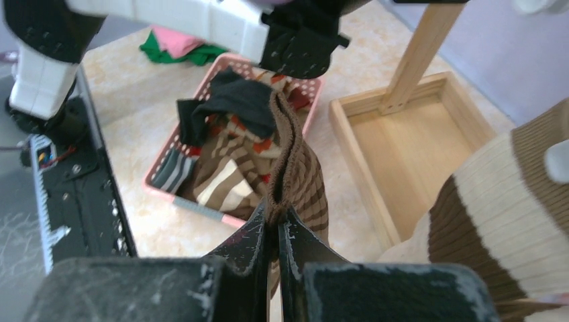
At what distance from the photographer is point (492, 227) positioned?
0.492 feet

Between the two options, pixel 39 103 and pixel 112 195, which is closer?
pixel 39 103

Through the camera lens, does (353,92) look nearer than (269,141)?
No

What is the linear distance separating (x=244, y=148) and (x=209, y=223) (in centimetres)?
13.9

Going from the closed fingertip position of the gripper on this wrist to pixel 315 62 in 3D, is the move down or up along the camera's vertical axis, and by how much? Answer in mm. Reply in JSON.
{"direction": "up", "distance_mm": 116}

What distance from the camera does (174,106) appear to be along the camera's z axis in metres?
0.604

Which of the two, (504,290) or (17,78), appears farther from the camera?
(17,78)

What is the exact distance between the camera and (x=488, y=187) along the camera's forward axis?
15.1 cm

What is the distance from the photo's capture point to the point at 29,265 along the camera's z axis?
1.538 feet

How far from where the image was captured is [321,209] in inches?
7.49

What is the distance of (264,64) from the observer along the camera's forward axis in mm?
282

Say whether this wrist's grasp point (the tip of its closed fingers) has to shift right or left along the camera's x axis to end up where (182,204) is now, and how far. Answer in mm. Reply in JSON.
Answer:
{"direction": "left", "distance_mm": 145}

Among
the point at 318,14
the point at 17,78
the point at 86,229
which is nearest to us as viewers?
the point at 318,14

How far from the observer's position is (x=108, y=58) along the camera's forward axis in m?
0.681

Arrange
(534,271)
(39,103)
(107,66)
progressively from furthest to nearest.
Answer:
(107,66) > (39,103) > (534,271)

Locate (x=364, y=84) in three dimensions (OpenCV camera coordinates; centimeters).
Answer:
(16.6, -16.2, 60.0)

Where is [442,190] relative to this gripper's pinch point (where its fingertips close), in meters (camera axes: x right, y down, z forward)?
(0.113, -0.001, 0.051)

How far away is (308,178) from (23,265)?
0.563 meters

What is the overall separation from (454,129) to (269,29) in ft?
1.442

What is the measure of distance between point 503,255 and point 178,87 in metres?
0.627

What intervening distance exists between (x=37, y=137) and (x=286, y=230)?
0.708 meters

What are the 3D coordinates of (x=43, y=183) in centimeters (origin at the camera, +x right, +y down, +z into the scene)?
(-45.0, 3.8, 53.4)

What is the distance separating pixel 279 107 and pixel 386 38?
24.44 inches

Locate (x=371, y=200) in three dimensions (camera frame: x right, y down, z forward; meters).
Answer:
(0.134, 0.058, 0.450)

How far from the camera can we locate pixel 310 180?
160mm

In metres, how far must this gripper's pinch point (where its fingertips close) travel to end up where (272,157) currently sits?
0.335

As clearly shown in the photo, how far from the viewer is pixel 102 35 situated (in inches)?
28.58
